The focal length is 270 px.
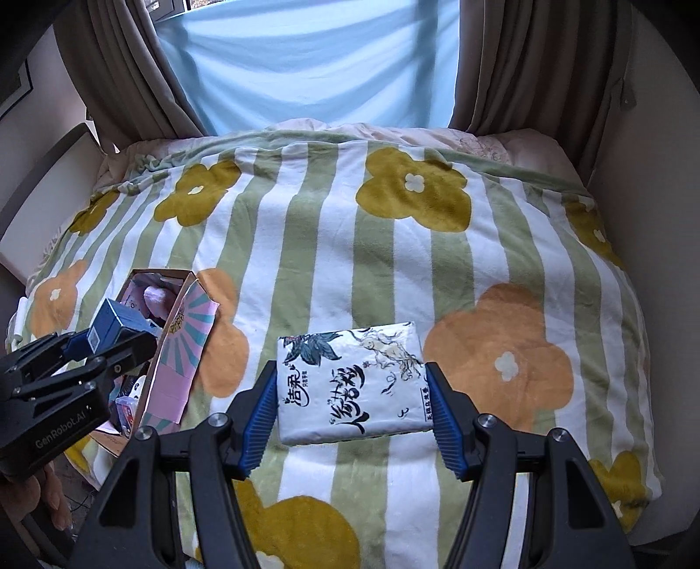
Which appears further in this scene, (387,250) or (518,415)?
(387,250)

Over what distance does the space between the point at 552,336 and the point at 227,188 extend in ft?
2.50

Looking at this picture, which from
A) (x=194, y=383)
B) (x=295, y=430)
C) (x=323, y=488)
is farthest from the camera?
(x=194, y=383)

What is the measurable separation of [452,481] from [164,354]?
428 millimetres

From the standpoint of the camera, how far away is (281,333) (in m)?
0.42

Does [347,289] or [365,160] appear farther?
[365,160]

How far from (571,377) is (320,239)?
1.672ft

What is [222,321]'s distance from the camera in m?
0.42

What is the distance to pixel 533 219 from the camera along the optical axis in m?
0.42

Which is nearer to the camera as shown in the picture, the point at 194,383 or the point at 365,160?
the point at 194,383

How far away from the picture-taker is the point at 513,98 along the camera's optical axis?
1.685ft

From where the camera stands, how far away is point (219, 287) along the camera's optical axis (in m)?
0.46

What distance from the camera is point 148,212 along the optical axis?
55.6 cm

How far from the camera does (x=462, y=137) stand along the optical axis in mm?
605

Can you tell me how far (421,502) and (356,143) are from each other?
0.72 m

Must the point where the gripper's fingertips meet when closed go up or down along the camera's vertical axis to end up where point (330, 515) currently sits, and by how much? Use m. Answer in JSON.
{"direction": "down", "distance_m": 0.232}

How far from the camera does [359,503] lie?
258mm

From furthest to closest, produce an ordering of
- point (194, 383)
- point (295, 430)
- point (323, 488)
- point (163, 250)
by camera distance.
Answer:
point (163, 250)
point (194, 383)
point (323, 488)
point (295, 430)

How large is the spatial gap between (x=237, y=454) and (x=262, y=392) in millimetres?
30

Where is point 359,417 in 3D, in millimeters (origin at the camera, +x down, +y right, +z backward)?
(46, 4, -96)

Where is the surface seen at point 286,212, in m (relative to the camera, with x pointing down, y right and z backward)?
(-0.168, -0.124, -0.491)

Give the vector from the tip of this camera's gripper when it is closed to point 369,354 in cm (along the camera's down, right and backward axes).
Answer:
(-1.3, 0.7, 2.2)

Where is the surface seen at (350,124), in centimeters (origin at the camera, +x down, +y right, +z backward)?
(-48.8, 0.1, -63.6)

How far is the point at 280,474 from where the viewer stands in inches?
11.49

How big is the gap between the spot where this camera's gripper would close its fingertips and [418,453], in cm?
26.8

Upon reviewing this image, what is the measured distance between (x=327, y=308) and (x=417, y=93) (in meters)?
0.85

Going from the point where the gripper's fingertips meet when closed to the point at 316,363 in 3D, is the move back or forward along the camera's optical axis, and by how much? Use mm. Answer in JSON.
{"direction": "back", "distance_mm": 22}
